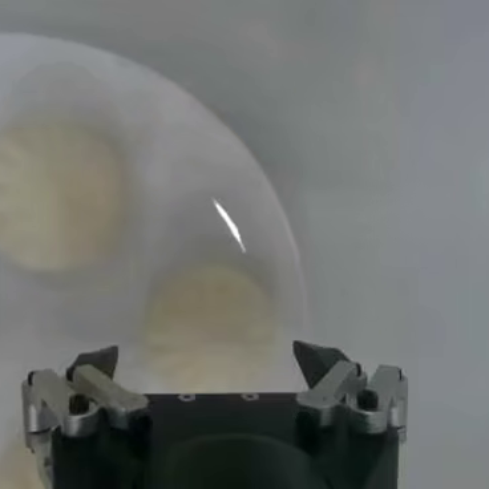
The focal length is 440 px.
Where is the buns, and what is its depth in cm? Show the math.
Position in the image: (51, 197)
Edges: (49, 117), (49, 271)
Apparent size = 271 - 117 = 154 px
Actual size ≈ 8.4 cm
Distance from the camera = focal length * actual size / apparent size = 440 * 8.4 / 154 = 24.0 cm
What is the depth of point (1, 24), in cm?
24.4
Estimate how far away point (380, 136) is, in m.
0.324
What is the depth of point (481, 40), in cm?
36.2
